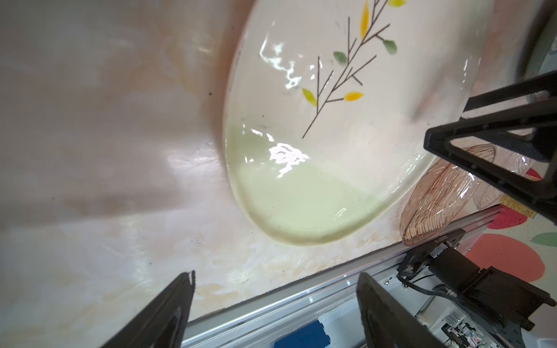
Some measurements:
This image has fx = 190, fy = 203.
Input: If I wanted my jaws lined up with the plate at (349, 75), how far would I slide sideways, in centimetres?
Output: Right: 4.6 centimetres.
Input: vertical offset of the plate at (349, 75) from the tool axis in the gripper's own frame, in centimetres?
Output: Up: 8.3 centimetres.
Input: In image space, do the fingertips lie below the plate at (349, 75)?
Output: Yes.
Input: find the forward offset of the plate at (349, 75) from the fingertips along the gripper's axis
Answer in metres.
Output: ~0.071 metres.
